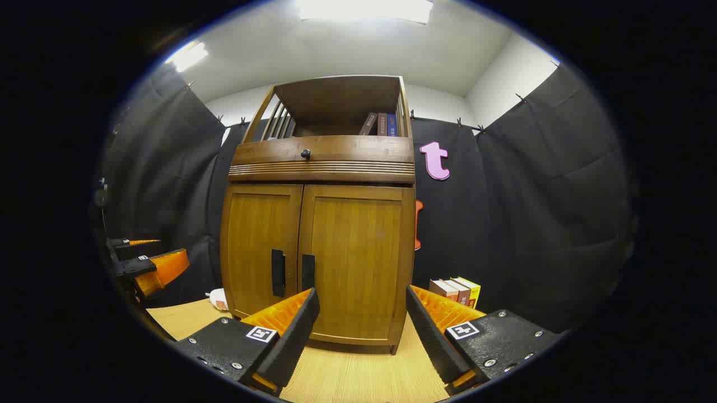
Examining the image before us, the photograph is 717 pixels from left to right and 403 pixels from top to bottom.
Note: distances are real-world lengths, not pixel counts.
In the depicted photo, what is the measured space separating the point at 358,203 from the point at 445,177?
2.684 ft

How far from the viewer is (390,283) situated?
395 millimetres

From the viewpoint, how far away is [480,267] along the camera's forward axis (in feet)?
2.788

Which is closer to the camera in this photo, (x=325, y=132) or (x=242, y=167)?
(x=242, y=167)

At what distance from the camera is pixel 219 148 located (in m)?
1.013

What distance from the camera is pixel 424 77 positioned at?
1672mm

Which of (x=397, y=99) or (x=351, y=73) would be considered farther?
(x=351, y=73)

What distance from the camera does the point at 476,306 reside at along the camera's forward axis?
2.588 feet

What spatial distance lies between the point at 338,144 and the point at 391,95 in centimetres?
50.2

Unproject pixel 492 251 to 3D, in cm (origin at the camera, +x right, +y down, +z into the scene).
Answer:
(81.1, 31.8, 83.8)

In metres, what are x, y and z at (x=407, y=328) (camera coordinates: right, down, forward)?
(0.207, 0.605, 0.583)

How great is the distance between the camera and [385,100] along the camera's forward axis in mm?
735

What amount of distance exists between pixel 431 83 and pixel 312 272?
271.9cm

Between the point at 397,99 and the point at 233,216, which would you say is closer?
the point at 233,216

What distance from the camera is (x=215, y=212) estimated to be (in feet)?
3.070

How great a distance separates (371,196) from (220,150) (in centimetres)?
133.5

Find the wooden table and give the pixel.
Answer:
(364, 375)

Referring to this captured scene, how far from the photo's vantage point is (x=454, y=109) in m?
1.725
